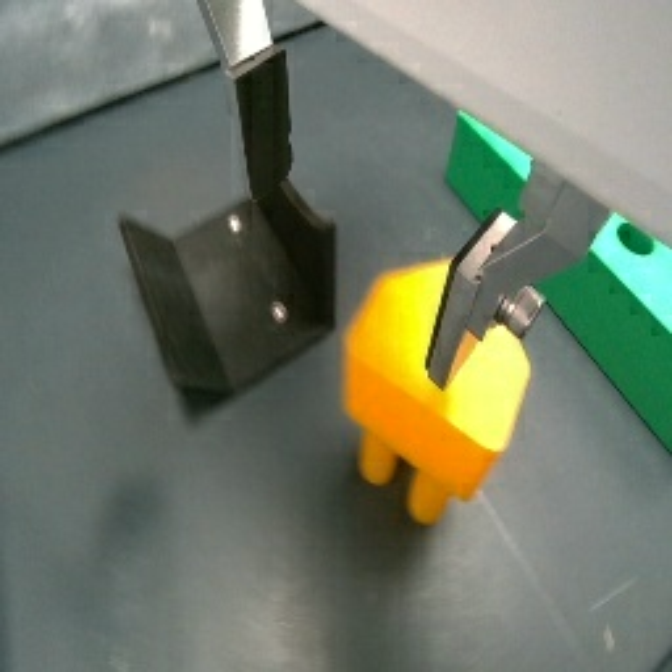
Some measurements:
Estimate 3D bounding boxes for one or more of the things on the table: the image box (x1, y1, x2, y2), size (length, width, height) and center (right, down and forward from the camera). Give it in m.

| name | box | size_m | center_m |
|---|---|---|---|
| black bracket | [121, 47, 336, 394] | [0.119, 0.103, 0.150] | [-0.074, -0.060, 0.232] |

